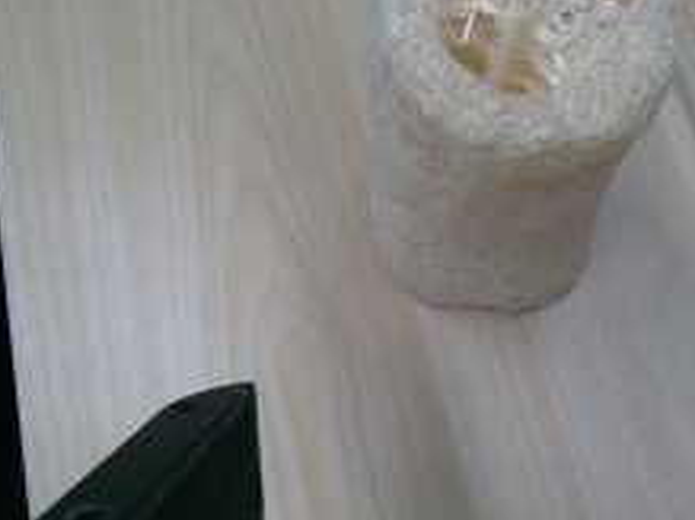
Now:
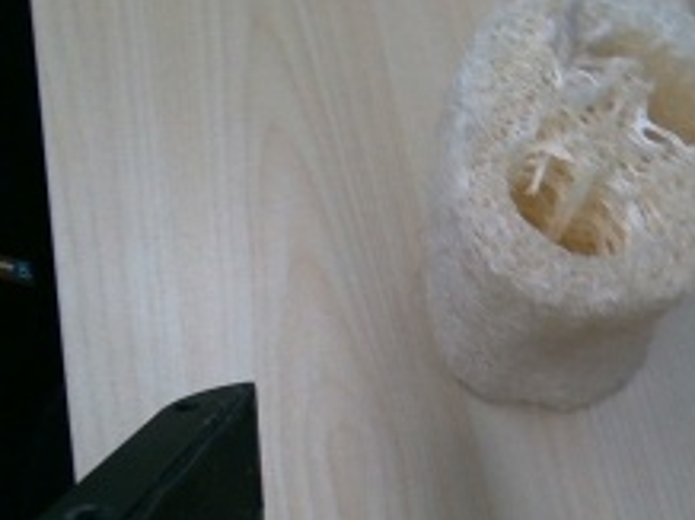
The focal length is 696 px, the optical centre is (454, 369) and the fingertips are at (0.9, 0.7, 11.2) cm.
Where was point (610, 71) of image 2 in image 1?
out of view
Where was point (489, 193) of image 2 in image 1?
[420, 37]
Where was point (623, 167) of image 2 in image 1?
[548, 19]
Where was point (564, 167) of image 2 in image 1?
[492, 20]
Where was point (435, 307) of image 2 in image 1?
[380, 209]
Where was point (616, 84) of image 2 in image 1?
out of view
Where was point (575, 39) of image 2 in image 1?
out of view
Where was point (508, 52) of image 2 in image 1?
out of view
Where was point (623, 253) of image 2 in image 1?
[551, 93]
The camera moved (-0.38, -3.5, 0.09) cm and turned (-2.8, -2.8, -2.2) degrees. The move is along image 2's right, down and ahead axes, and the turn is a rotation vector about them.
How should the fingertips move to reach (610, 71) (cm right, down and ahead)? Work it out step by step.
Same point in image 1: out of view, so can't triangulate
Depth ~ 12.6 cm
Right of the camera = (x - centre x) * depth / focal length = (610 - 454) * 12.6 / 696 = 2.8 cm
Down from the camera = (y - centre y) * depth / focal length = (71 - 369) * 12.6 / 696 = -5.4 cm
From the fingertips = (right, down, depth) - fingertips = (2.8, -5.4, 12.6) - (0.9, 0.7, 11.2) = (1.9, -6.1, 1.4) cm
Between the fingers? no
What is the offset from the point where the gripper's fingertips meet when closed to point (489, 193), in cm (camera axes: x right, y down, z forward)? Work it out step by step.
Same point in image 1: (420, 37)
Lens distortion: small
Corrected for the turn = (420, 37) rotated by (2.8, 2.8, 2.2) degrees = (467, -6)
Parallax in y = -6 - 193 = -199 px
Pixels from centre = -6 - 369 = -375 px
Depth = (focal length * move down - pixels from centre * move ahead) / parallax = (696 * (-3.5) - (-375) * 0.09) / (-199) = (-2436 - (-33.75)) / (-199) = -2402.25 / (-199) = 12.1 cm
Right of the camera = (x - centre x) * depth / focal length = (489 - 454) * 12.1 / 696 = 0.6 cm
Down from the camera = (y - centre y) * depth / focal length = (193 - 369) * 12.1 / 696 = -3.1 cm
From the fingertips = (right, down, depth) - fingertips = (0.6, -3.1, 12.1) - (0.9, 0.7, 11.2) = (-0.3, -3.8, 0.9) cm
Between the fingers? no
